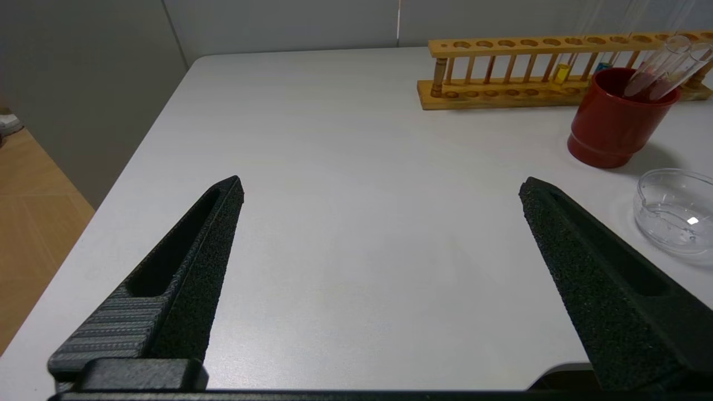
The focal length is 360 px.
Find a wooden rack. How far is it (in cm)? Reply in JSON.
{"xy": [508, 91], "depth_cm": 43.7}
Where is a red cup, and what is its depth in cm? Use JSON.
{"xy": [615, 123], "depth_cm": 32.1}
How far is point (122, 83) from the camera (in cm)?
58.9
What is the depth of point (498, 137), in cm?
40.1
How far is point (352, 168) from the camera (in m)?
0.367
